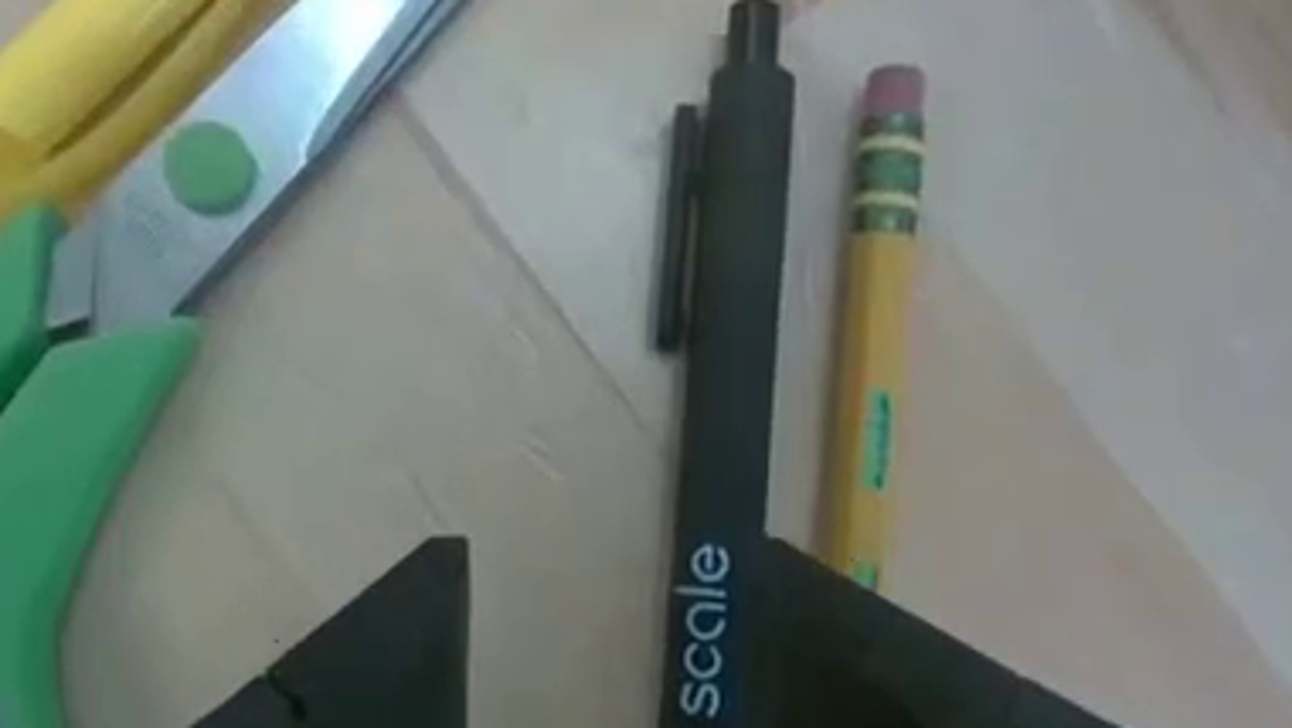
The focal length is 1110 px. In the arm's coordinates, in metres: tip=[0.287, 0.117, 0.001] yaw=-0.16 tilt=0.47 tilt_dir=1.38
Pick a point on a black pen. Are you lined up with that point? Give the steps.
Black pen: pixel (712, 508)
Spot straight below the gripper: (587, 572)
Gap right in the image: about 0.013 m
Gap up in the image: about 0.007 m
Image right, in the arm's axes = (cos(yaw), sin(yaw)) = (cos(-0.16), sin(-0.16)) = (0.987, -0.159)
Image up, in the arm's axes = (-sin(yaw), cos(yaw)) = (0.159, 0.987)
Move = gap right * image right + gap up * image up = 0.013 * (0.987, -0.159) + 0.007 * (0.159, 0.987) = (0.014, 0.005) m
New position = tip + move = (0.287, 0.117) + (0.014, 0.005) = (0.301, 0.122) m
Length of the move = sqrt(0.014^2 + 0.005^2) = 0.015 m
Lined up (within 0.02 m)? 0.015 < 0.02, so yes
